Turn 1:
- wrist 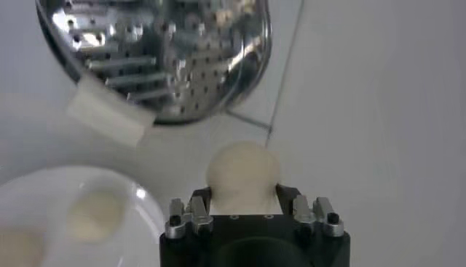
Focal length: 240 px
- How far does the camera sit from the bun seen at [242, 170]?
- Roughly 23.4 centimetres.
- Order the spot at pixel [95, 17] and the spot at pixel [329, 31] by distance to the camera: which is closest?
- The spot at pixel [95, 17].
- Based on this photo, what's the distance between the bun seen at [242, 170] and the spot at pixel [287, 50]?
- Roughly 56.2 centimetres.
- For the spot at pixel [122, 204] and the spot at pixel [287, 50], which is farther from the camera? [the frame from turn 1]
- The spot at pixel [287, 50].
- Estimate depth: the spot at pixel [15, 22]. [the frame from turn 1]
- Roughly 37.8 centimetres.
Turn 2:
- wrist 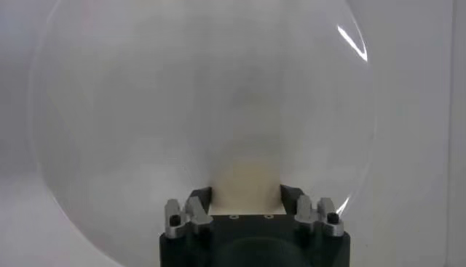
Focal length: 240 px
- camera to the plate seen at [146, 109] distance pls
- Roughly 20.4 centimetres.
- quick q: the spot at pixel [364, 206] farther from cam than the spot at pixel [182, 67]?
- Yes.
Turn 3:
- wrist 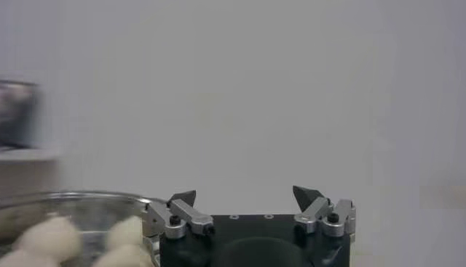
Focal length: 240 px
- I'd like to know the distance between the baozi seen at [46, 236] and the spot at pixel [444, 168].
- Roughly 68.2 centimetres.
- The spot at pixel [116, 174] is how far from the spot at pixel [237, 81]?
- Roughly 50.0 centimetres.
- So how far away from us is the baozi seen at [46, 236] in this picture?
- Roughly 32.4 centimetres.
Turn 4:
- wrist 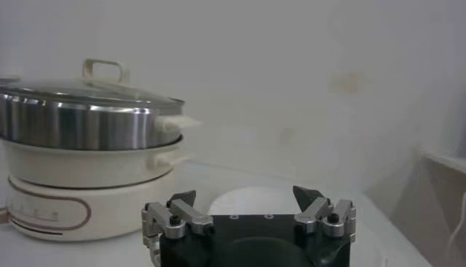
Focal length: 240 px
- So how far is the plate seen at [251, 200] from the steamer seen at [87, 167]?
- Roughly 34.6 centimetres.
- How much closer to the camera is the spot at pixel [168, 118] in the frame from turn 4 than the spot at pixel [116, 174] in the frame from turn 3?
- 40.4 centimetres.
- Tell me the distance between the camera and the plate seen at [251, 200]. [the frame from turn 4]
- Roughly 55.7 centimetres.
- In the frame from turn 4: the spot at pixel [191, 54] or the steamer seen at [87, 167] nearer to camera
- The steamer seen at [87, 167].
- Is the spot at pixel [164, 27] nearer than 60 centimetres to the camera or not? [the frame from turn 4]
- No.
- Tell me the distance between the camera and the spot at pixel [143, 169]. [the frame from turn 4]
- Roughly 38.0 centimetres.
